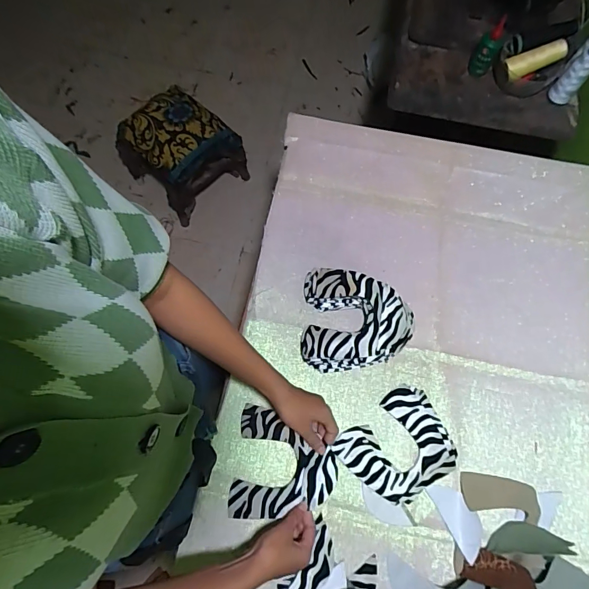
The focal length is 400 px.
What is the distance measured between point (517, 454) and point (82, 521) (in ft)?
2.03

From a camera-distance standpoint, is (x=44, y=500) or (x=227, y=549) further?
(x=227, y=549)

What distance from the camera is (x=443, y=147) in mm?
804

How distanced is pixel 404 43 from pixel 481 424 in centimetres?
82.5

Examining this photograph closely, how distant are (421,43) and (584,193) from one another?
0.47m

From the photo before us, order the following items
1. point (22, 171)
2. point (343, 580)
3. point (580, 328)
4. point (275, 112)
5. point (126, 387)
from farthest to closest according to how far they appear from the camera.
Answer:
1. point (275, 112)
2. point (580, 328)
3. point (343, 580)
4. point (126, 387)
5. point (22, 171)

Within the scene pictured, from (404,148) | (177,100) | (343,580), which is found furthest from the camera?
(177,100)

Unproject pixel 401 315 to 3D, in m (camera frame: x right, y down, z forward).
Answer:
(0.174, 0.034, 0.647)

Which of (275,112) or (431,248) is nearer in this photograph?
(431,248)

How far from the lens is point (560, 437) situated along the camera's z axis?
631 mm

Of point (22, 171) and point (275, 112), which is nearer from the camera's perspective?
point (22, 171)

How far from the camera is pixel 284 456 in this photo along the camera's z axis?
614 mm

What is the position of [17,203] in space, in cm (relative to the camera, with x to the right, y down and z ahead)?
(-14.6, -4.8, 21.0)

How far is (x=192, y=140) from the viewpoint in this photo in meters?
1.26

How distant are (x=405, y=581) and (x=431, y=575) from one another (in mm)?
38

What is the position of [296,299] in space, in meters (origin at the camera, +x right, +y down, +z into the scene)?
(0.003, 0.009, 0.699)

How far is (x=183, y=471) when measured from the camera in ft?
1.35

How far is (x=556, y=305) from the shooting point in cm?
70.0

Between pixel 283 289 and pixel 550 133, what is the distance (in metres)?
0.67

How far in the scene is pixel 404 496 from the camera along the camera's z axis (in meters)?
0.59

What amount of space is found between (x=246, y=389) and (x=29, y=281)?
46.6 cm

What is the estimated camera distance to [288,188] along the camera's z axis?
2.533 ft

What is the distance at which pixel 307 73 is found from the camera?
5.957 feet
